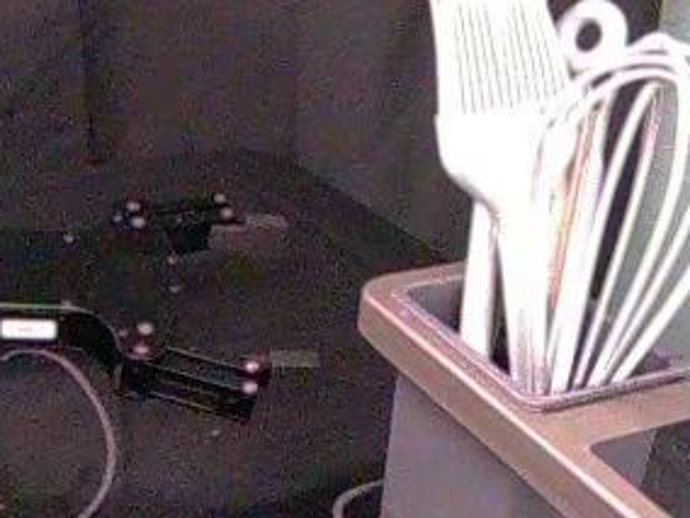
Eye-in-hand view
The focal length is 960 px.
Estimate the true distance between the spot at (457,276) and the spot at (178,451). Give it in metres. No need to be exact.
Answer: roughly 0.23 m
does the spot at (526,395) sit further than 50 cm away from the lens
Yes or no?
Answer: no
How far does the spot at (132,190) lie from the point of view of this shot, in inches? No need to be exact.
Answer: roughly 31 in
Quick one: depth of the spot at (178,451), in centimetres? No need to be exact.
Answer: roughly 46 cm
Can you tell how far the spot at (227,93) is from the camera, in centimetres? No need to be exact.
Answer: roughly 85 cm
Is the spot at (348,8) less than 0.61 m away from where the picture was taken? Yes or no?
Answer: no
